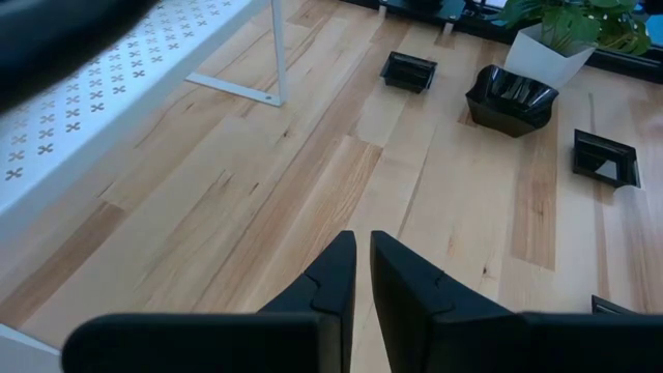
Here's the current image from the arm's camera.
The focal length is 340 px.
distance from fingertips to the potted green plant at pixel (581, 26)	39.1cm
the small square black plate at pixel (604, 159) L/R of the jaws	right
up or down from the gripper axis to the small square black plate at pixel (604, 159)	down
